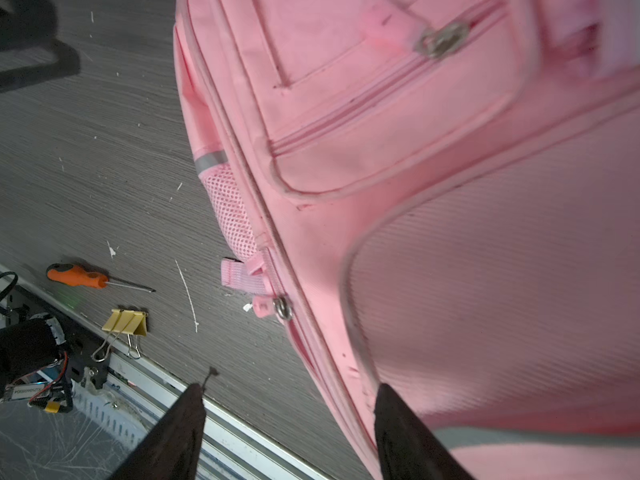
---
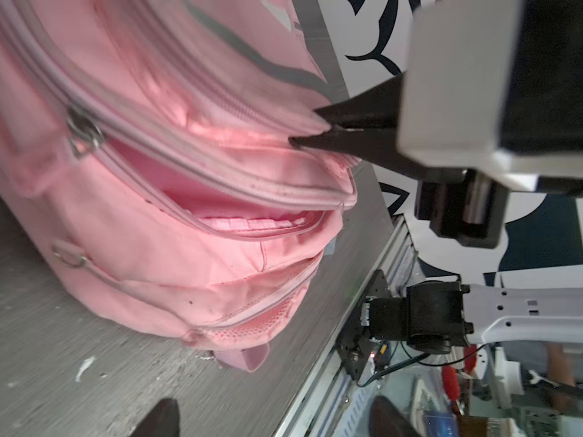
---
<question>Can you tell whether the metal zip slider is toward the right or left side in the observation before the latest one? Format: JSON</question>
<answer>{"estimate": "right"}</answer>
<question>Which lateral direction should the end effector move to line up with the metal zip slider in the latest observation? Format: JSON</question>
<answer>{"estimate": "left"}</answer>
